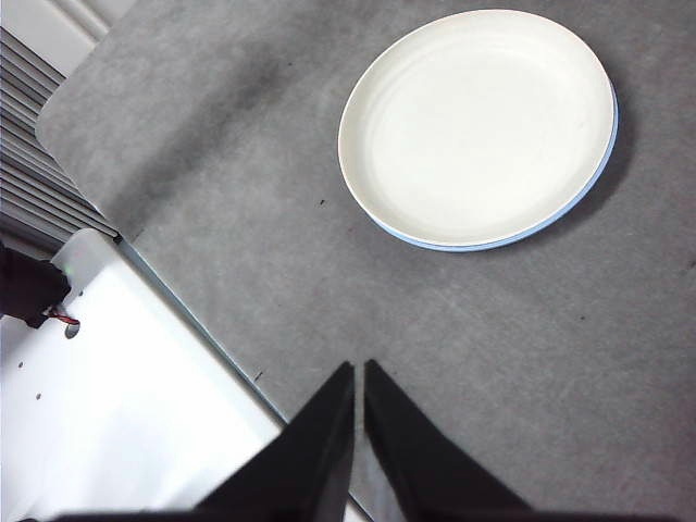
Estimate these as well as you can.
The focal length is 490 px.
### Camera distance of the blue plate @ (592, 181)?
around 32.0 cm

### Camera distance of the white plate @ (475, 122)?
around 39.4 cm

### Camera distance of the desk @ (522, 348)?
around 32.2 cm

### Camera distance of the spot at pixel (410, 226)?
around 37.2 cm

